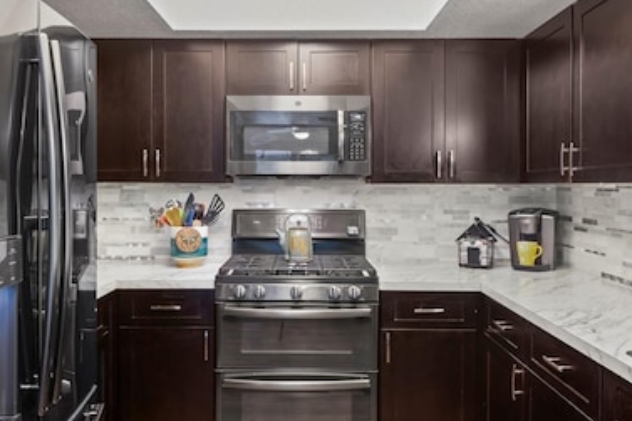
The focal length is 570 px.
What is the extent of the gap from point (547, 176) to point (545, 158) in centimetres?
9

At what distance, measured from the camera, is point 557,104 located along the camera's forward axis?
103 inches

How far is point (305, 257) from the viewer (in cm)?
312

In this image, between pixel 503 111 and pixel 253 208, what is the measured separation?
59.5 inches

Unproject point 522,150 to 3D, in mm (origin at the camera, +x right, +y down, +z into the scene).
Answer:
(1122, -332, 3098)

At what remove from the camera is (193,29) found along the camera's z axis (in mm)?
2861

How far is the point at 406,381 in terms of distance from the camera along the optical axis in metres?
2.78

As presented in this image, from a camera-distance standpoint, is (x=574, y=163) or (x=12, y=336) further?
(x=574, y=163)

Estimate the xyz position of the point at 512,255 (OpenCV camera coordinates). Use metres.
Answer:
(1.07, 0.24, 3.14)

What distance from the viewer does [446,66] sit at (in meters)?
3.08

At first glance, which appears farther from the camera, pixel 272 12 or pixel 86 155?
pixel 272 12

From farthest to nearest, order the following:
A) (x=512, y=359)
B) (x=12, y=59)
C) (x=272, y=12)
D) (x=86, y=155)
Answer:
(x=272, y=12)
(x=512, y=359)
(x=86, y=155)
(x=12, y=59)

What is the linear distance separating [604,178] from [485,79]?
111 centimetres

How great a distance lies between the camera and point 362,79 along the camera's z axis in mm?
3054

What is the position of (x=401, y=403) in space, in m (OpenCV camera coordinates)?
(0.41, 0.92, 2.79)

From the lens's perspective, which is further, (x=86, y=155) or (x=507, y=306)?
(x=507, y=306)

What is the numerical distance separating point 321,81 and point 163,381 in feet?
5.67

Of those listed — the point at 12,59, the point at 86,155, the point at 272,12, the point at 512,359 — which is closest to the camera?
the point at 12,59

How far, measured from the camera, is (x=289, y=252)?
3.13 metres

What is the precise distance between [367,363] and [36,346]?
1.77 metres

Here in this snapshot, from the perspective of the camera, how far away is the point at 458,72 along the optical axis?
122 inches

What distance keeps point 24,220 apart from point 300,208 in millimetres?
2226
